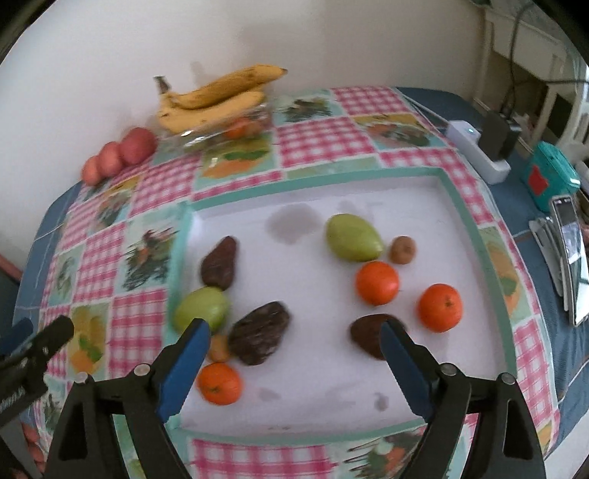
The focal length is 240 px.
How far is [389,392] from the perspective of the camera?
14.6 cm

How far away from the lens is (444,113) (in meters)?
0.34

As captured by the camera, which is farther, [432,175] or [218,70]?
[218,70]

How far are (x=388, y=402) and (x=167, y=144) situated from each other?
53.7 centimetres

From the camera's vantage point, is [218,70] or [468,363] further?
[218,70]

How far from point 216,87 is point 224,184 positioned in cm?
17.4

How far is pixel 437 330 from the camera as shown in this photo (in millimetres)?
149

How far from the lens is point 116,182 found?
0.38 meters

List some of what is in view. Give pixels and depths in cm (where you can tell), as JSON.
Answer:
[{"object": "dark avocado", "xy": [259, 333], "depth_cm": 16.1}, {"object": "white tray", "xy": [497, 300]}]

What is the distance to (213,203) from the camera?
250 mm

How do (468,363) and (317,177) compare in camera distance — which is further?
(317,177)

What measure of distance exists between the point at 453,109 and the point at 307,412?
1.823 feet

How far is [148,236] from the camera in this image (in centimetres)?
27.4

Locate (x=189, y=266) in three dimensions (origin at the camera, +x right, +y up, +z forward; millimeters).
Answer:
(-110, -27, 228)

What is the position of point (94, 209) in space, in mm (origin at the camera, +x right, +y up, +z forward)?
(-396, 70, 343)

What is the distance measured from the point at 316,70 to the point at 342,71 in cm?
5.3

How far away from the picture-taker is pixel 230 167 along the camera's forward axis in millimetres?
304

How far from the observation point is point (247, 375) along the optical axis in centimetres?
17.0
